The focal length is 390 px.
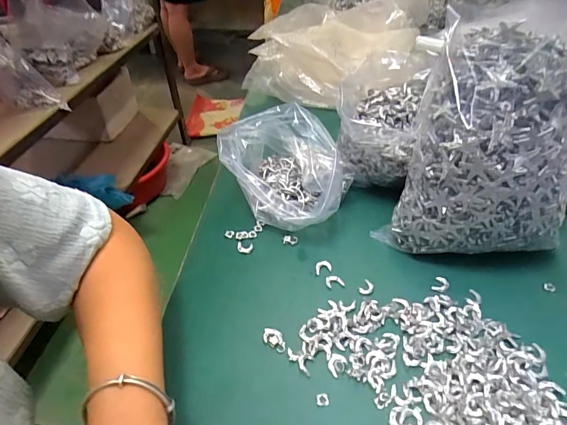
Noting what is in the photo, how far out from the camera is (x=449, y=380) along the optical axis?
32.6cm

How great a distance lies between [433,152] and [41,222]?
1.089ft

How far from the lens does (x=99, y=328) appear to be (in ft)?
0.966

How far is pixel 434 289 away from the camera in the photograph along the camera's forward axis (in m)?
0.402

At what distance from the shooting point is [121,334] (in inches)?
11.65

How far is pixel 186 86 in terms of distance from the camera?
2237 millimetres

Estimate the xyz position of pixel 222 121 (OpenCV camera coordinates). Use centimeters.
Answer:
(-32.0, -47.3, 204.4)

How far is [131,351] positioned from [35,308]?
74 mm

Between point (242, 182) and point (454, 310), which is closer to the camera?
point (454, 310)

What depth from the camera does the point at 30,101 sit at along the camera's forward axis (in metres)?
0.995

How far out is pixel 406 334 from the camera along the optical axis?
364mm

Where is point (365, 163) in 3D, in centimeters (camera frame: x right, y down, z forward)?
(10.1, -6.0, 48.2)

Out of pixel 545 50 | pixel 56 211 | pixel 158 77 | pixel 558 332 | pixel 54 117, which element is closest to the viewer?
pixel 56 211

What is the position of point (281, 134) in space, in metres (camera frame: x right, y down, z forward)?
(-0.002, -0.098, 0.492)

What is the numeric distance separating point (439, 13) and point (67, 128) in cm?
132.9

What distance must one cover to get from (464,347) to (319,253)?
0.555 ft

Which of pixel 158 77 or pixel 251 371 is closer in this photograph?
pixel 251 371

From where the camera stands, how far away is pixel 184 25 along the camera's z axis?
2.314 metres

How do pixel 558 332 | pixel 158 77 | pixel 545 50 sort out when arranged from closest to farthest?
1. pixel 545 50
2. pixel 558 332
3. pixel 158 77

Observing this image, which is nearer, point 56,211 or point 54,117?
point 56,211

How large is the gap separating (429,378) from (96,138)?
155.6 cm

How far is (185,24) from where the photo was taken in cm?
233.9

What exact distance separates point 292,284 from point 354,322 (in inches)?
2.93
